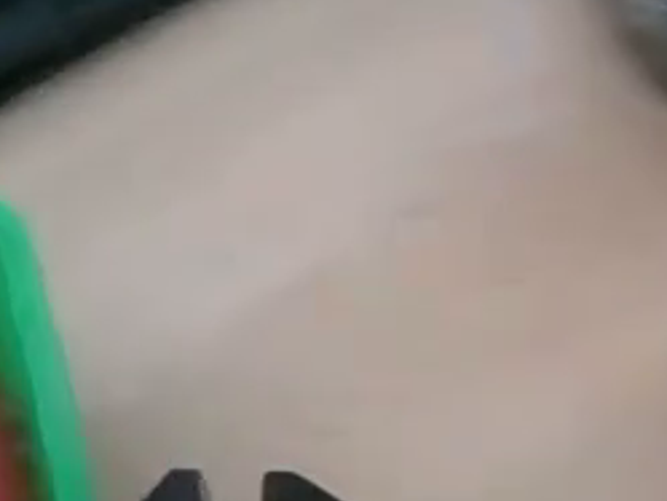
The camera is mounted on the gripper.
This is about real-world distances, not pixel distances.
Next, the distance between pixel 215,263 and pixel 279,413. Answer: About 1.2 inches apart.
What's the camera depth reading for pixel 215,263? Answer: 6.6 inches or so.
Depth reading at pixel 46,137? Answer: Close to 6.8 inches.
What depth would a depth sensor at the camera report for pixel 387,496? Answer: Estimated at 6.3 inches.
